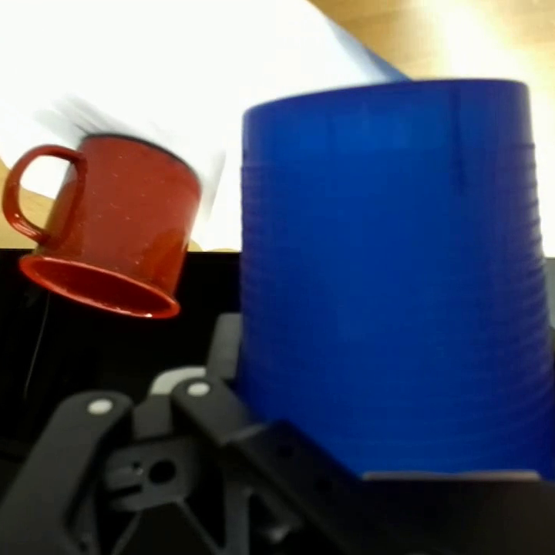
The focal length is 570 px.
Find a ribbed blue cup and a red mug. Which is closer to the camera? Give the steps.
Ribbed blue cup: at (397, 357), depth ≈ 10.6 cm
Red mug: at (106, 259), depth ≈ 28.8 cm
Compare the depths: 10.6 < 28.8
Closer to the camera: ribbed blue cup
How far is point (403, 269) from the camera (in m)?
0.105
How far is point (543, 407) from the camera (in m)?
0.117
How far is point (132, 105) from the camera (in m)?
0.283
